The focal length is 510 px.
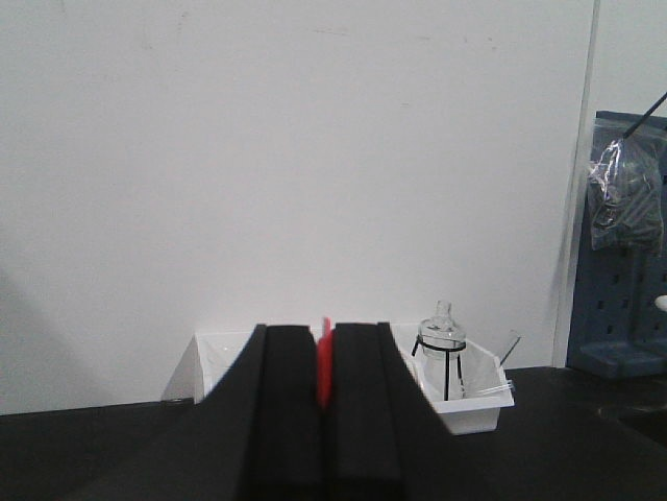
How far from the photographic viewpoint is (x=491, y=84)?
96.9 cm

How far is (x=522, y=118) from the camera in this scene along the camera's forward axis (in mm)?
1003

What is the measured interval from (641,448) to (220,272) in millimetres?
716

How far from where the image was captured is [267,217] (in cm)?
87.2

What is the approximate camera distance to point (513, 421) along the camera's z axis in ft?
2.818

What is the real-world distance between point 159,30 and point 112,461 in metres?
0.611

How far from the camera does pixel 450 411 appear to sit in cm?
76.6

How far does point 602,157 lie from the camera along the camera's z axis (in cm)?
103.0

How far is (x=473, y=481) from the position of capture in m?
0.071

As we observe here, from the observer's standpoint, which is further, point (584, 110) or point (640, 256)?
point (640, 256)

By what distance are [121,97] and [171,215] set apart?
0.191 metres

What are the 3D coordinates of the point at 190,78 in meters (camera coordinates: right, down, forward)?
(-0.202, -0.233, 0.802)

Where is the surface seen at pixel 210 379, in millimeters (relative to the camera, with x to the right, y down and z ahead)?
(-150, 205, 705)

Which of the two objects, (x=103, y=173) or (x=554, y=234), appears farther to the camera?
(x=554, y=234)

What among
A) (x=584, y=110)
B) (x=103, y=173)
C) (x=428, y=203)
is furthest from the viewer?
(x=584, y=110)

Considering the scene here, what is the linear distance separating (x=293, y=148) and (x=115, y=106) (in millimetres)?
281

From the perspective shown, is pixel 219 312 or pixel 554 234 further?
pixel 554 234

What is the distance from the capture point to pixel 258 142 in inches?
33.41

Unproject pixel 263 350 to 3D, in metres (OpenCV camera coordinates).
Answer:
(-0.012, 0.025, 0.107)

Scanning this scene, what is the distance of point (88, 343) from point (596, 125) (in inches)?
39.98

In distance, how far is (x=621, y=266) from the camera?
3.625ft

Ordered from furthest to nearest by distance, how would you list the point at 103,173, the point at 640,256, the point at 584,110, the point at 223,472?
the point at 640,256 > the point at 584,110 > the point at 103,173 > the point at 223,472

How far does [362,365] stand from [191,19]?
79.9cm
